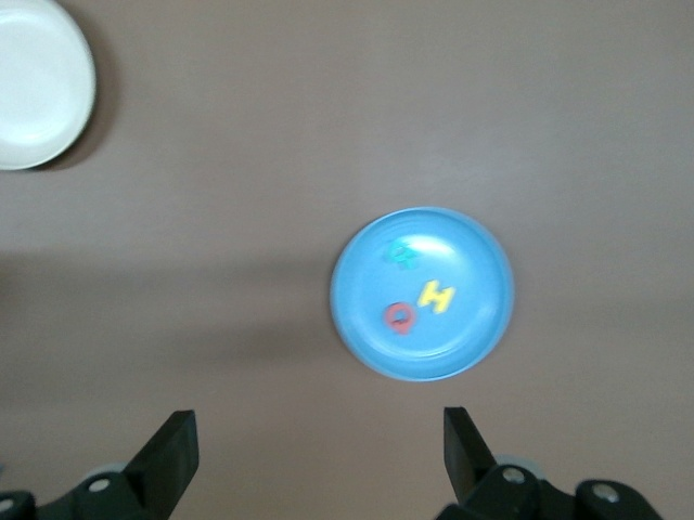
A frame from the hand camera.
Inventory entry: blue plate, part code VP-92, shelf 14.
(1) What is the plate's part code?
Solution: VP-92
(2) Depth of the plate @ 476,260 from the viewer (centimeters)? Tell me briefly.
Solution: 47.6 cm.
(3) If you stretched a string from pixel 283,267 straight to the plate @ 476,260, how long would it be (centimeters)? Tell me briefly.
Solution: Around 22.3 cm, point to point.
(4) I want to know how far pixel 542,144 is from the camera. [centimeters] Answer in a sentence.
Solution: I'd say 47.0 cm.
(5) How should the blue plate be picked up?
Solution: Grip the rim and keep it level so the pieces don't slide off
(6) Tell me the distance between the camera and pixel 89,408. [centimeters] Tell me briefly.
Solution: Looks like 52.1 cm.
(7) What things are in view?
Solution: Blue plate, three letter-like pieces, white dish, black gripper fingers
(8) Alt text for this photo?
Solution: A robot gripper above a table with a blue plate holding colorful letter shapes and a white dish at the corner.
